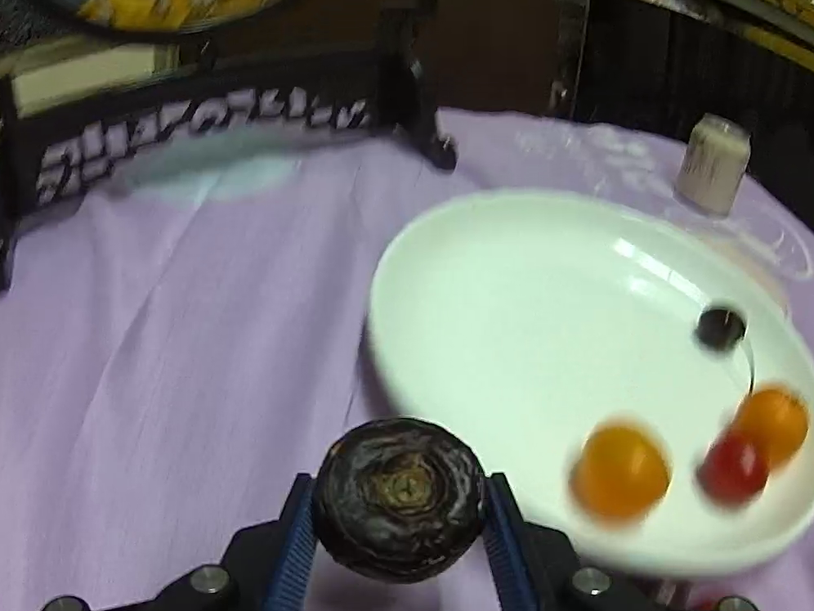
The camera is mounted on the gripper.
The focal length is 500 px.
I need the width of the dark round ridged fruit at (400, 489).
38 millimeters.

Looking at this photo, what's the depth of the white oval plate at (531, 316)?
267 millimeters.

